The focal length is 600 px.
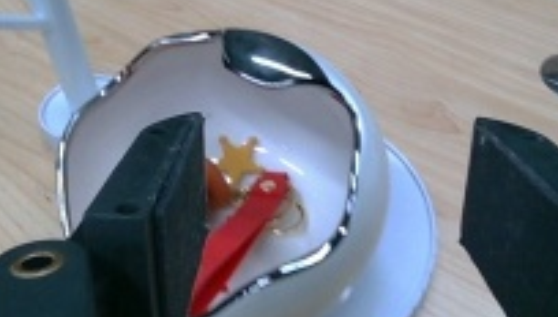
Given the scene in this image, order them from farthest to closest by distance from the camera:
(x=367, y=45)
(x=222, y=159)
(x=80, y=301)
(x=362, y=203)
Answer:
(x=367, y=45)
(x=222, y=159)
(x=362, y=203)
(x=80, y=301)

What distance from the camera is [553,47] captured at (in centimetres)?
40.1

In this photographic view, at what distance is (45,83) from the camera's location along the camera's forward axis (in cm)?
40.7

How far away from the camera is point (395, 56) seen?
0.40m

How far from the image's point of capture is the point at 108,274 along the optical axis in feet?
0.23

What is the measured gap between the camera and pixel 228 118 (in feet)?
1.01

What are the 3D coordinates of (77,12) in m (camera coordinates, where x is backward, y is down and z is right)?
(-0.456, -0.113, -0.154)

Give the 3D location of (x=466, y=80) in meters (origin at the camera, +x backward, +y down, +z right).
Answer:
(-0.385, -0.051, 0.123)

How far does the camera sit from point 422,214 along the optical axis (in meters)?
0.30

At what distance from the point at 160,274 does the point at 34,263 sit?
15 mm

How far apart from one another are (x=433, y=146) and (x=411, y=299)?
11.0 cm

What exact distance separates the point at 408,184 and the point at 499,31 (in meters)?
0.17

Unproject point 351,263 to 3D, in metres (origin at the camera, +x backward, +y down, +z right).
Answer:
(-0.220, 0.039, 0.027)

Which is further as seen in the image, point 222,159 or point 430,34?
point 430,34

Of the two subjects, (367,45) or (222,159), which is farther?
(367,45)

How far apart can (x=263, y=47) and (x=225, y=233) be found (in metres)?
0.08

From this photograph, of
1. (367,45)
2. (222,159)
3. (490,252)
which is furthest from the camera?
(367,45)

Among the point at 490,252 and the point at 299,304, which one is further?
the point at 299,304

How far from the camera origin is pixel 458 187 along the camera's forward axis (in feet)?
1.08

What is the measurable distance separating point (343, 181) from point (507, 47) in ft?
0.63

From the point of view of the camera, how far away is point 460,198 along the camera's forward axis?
1.066 feet

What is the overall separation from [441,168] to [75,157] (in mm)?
199

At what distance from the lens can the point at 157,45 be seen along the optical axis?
0.26m
